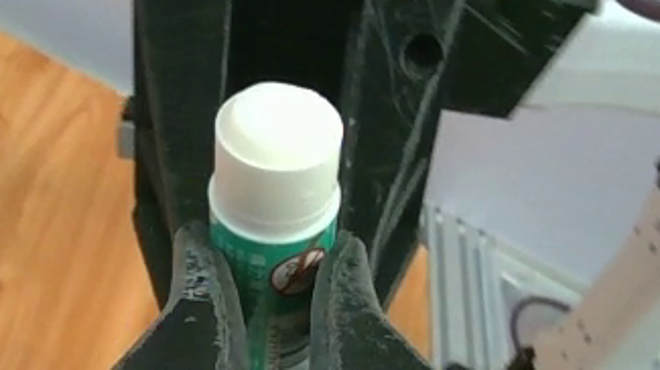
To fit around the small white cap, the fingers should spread 1.7 cm.
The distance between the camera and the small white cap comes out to 12.2 cm.
